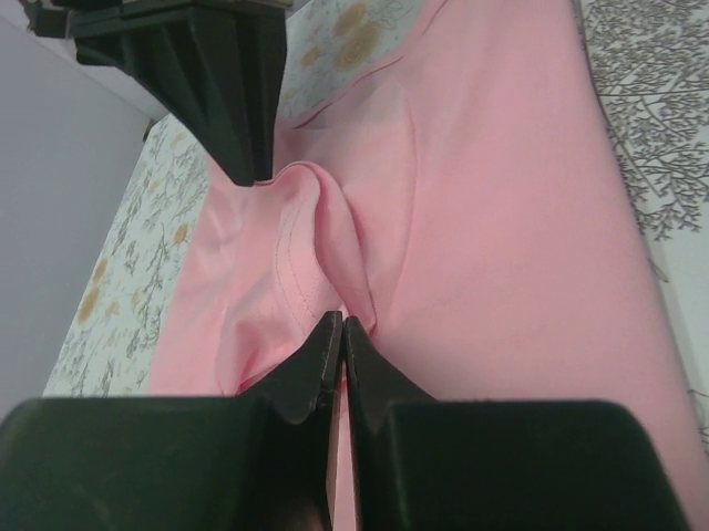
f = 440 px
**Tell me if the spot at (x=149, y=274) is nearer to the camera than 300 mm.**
No.

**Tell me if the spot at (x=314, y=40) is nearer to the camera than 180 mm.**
No.

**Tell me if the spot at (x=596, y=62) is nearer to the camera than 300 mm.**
Yes.

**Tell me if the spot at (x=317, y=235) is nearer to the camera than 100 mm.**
No.

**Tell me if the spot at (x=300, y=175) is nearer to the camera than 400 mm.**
Yes.

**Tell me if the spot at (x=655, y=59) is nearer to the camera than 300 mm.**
Yes.

